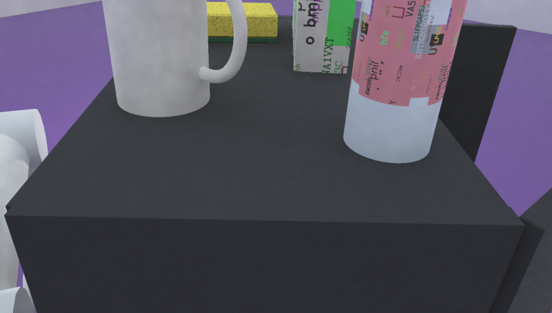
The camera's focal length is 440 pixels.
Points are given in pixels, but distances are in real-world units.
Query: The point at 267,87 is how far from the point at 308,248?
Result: 0.189 metres.
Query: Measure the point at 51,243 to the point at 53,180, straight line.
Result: 0.038 metres.
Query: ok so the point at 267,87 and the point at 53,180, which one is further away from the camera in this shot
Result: The point at 267,87.
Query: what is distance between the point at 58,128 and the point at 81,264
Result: 1.778 metres.
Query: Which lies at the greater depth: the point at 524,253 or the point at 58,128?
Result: The point at 58,128.
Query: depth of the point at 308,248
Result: 0.240 metres.
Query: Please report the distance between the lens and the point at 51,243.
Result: 0.234 metres.
